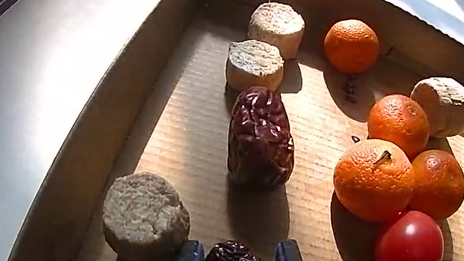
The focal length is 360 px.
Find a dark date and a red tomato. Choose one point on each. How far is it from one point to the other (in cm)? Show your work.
Dark date: pixel (260, 159), depth ≈ 13.1 cm
Red tomato: pixel (408, 250), depth ≈ 12.6 cm
Difference across the image ≈ 6.7 cm
Depth difference = 13.1 − 12.6 = 0.5 cm
Total distance = √(difference across the image² + depth difference²) = √(6.7² + 0.5²) = 6.7 cm
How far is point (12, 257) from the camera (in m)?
0.082
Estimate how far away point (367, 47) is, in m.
0.183
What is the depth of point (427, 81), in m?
0.180
